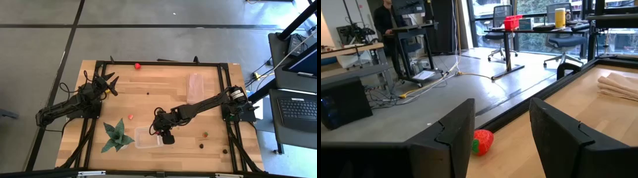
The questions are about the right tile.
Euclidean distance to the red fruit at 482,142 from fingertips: 240 mm
